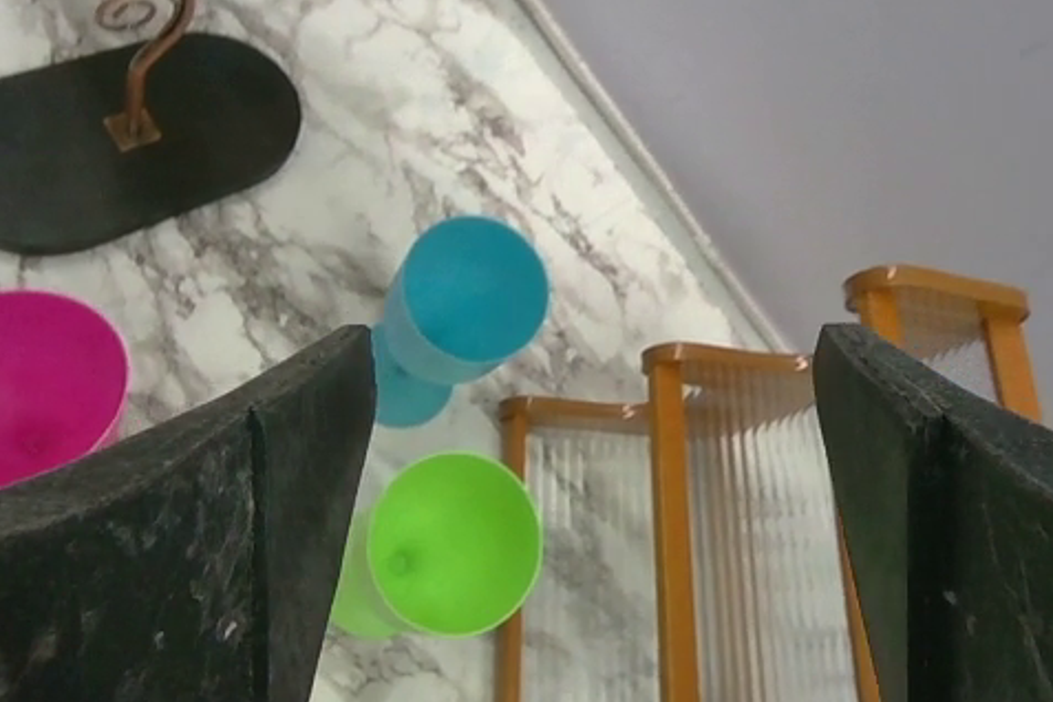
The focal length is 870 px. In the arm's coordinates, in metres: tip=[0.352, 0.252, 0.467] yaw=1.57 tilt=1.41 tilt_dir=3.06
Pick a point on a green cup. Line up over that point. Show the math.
Green cup: pixel (442, 561)
Where the gripper would land: (255, 600)
Error right in the image: about 0.086 m
Error up in the image: about 0.017 m
Image right, in the arm's axes = (cos(yaw), sin(yaw)) = (cos(1.57), sin(1.57)) = (0.001, 1.000)
Image up, in the arm's axes = (-sin(yaw), cos(yaw)) = (-1.000, 0.001)
Move = error right * image right + error up * image up = 0.086 * (0.001, 1.000) + 0.017 * (-1.000, 0.001) = (-0.017, 0.086) m
Target = tip + move = (0.352, 0.252) + (-0.017, 0.086) = (0.335, 0.338) m
Length of the move = sqrt((-0.017)^2 + 0.086^2) = 0.088 m
Already lined up (within 0.02 m)? 0.088 >= 0.02, so no
